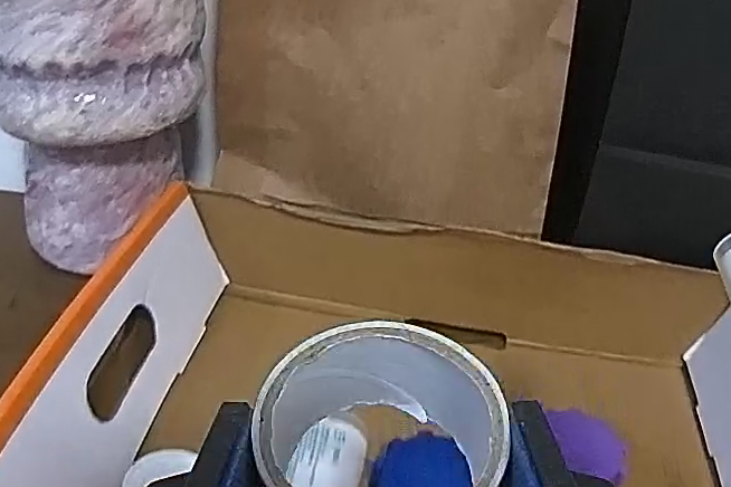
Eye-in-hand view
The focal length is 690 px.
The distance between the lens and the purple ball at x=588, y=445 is 298 mm.
